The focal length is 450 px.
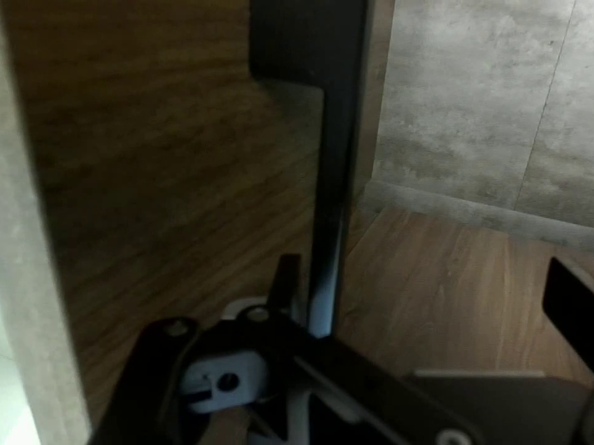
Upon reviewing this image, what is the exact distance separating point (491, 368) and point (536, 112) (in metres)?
0.50

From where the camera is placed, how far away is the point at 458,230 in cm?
74.8

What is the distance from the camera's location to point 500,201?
836mm

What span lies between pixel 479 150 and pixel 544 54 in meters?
0.19

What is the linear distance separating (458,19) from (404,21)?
0.09 m

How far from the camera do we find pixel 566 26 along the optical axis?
0.69 metres

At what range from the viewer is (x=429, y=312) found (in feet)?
1.78

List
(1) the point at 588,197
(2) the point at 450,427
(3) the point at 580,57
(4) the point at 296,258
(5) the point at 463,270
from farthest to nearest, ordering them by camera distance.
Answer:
(1) the point at 588,197, (3) the point at 580,57, (5) the point at 463,270, (4) the point at 296,258, (2) the point at 450,427

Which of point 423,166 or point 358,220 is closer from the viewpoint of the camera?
point 358,220

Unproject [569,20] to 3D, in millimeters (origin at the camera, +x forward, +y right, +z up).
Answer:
(686, 431, 320)

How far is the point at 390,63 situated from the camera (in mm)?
830

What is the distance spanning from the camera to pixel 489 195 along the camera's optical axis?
841 mm

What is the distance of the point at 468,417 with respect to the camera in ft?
0.27

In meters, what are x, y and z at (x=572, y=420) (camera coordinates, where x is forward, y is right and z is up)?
(0.080, 0.051, -0.037)

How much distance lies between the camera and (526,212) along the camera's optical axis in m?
0.82

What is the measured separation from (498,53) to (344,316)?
53.7 cm

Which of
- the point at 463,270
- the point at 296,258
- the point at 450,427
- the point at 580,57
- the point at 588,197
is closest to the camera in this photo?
the point at 450,427

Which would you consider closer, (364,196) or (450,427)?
(450,427)

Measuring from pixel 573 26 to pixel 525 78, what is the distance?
0.10 meters

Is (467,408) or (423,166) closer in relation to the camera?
(467,408)

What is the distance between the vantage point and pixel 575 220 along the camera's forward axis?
78.9 centimetres

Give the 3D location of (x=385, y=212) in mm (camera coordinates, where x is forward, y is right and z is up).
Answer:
(799, 158, 17)

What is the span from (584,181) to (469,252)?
0.915 feet
